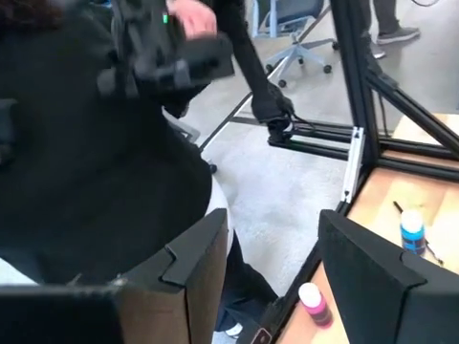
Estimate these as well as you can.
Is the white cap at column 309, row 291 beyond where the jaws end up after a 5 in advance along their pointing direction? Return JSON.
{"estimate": true}
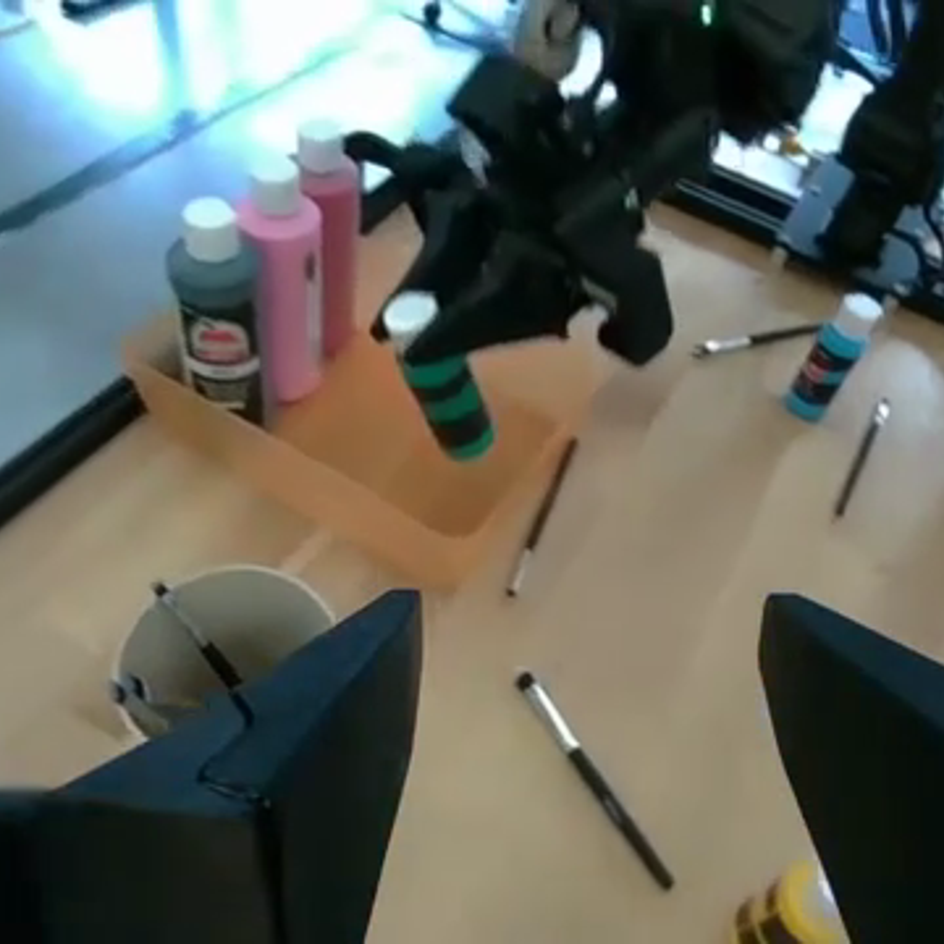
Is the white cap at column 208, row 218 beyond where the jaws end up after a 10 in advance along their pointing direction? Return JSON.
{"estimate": true}
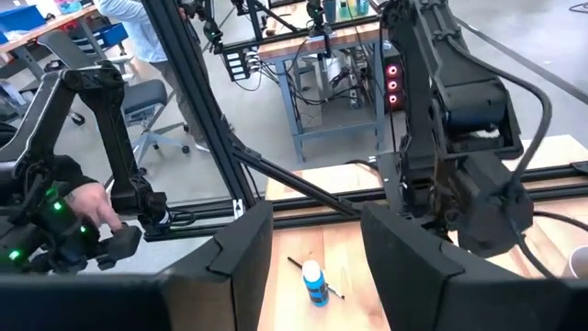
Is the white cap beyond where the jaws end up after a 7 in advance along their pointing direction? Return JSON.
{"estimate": true}
